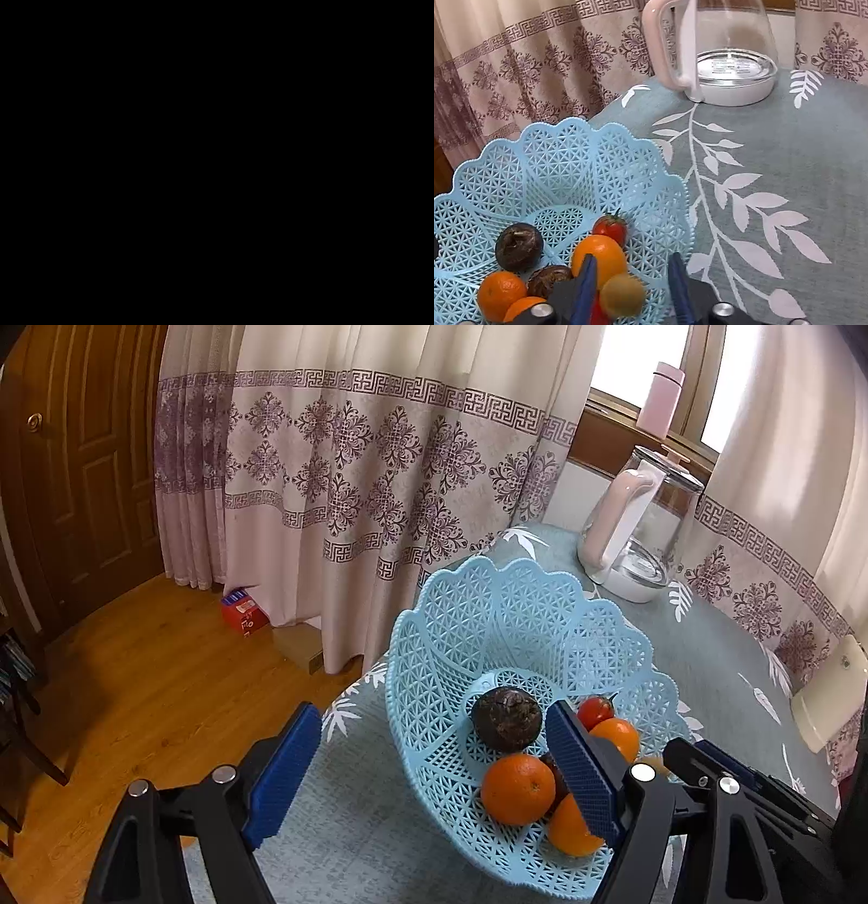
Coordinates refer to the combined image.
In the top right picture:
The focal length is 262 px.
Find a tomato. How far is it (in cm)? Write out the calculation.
Location: (611, 227)
Endpoints: (598, 219), (627, 233)
Apparent span = √((627 - 598)² + (233 - 219)²) = 32 px
Real span ≈ 2.3 cm
Depth = focal length · real span / apparent span = 262 · 2.3 / 32 = 18.8 cm
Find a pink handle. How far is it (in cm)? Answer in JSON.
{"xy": [654, 36], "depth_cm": 25.9}
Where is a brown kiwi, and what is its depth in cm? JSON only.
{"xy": [623, 294], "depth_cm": 13.6}
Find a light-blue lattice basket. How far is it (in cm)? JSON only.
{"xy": [551, 144], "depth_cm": 23.5}
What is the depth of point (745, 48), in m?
0.31
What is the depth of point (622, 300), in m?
0.14
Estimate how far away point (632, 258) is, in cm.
18.7
